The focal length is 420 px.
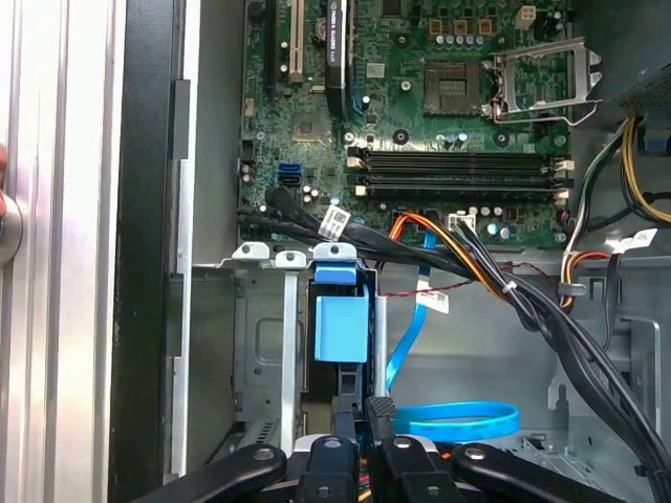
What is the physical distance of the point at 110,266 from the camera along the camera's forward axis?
0.335m

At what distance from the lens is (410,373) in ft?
1.055

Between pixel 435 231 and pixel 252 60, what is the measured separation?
0.192 m

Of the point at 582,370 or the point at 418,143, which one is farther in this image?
the point at 418,143

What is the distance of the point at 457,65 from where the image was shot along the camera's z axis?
12.22 inches

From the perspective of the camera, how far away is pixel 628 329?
0.996ft

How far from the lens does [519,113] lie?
30.3 centimetres

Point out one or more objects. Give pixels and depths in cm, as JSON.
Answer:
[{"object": "grey drive cage", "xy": [267, 347], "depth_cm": 32.3}, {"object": "blue carrier", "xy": [341, 326], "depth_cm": 16.7}, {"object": "green motherboard", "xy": [419, 105], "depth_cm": 31.1}]

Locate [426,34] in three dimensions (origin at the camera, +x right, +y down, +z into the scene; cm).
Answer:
(7.1, -16.9, 31.3)

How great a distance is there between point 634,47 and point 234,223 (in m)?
0.277

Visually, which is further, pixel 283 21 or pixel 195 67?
pixel 283 21

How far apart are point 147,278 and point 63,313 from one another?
0.779 feet

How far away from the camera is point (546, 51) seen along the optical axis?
29.4 cm

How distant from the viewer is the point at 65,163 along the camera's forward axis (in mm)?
339

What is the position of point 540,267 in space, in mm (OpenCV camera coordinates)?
(156, 9, 311)

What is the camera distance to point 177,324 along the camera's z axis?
15.9 centimetres

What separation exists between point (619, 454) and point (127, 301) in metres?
0.290

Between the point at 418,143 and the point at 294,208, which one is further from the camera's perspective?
the point at 418,143
